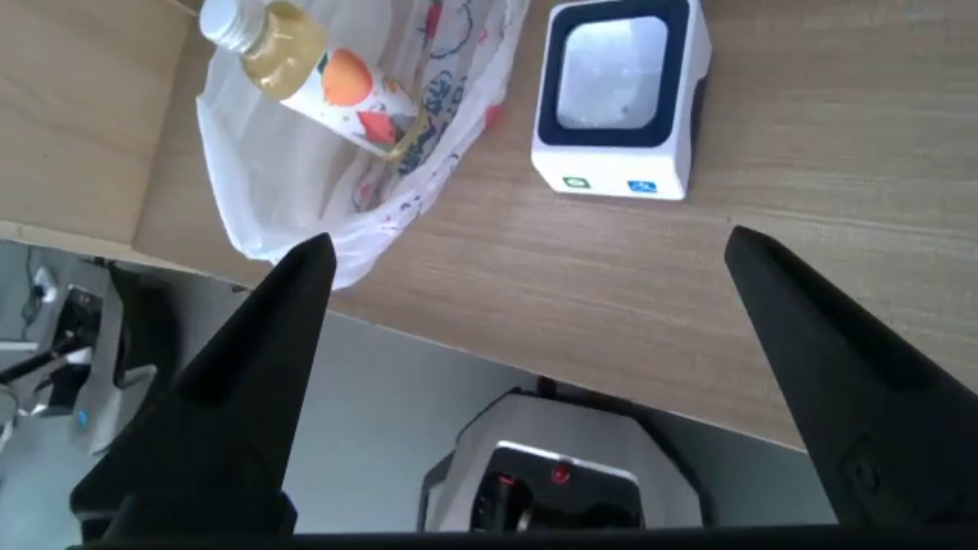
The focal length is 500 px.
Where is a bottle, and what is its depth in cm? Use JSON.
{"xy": [307, 74], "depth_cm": 34.1}
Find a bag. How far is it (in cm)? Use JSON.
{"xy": [300, 184], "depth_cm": 45.8}
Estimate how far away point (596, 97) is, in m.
0.311
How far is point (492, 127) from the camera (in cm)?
41.6
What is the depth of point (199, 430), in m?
0.070
